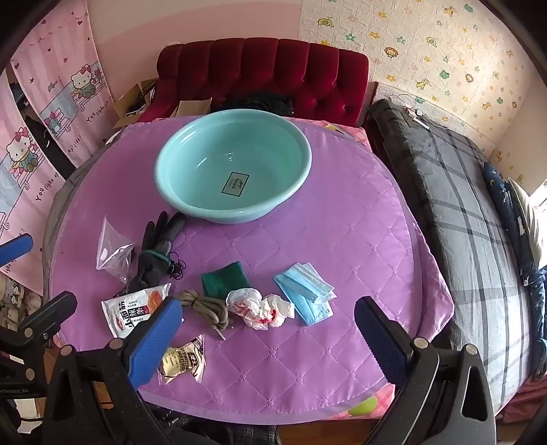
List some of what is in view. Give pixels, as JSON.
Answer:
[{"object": "coiled rope", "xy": [205, 306]}]

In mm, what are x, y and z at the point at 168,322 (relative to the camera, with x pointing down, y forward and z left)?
(43, 91, 52)

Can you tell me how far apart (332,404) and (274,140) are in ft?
1.588

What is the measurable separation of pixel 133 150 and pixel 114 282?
358 mm

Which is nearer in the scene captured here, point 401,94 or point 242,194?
point 242,194

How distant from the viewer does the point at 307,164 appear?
0.309 m

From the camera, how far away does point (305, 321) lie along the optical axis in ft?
0.930

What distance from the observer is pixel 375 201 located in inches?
15.40

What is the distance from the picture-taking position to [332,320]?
294 mm

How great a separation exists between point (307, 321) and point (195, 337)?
6.76 inches

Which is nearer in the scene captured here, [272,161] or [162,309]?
[162,309]

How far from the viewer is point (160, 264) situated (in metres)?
0.294

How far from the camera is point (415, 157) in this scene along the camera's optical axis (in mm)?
796

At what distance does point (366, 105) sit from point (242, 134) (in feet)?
3.965

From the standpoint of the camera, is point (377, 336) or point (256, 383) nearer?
point (377, 336)

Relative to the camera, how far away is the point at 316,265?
1.096 feet

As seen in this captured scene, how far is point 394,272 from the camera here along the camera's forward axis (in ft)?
1.065

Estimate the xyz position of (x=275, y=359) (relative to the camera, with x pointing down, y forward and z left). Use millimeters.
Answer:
(178, 271, -8)
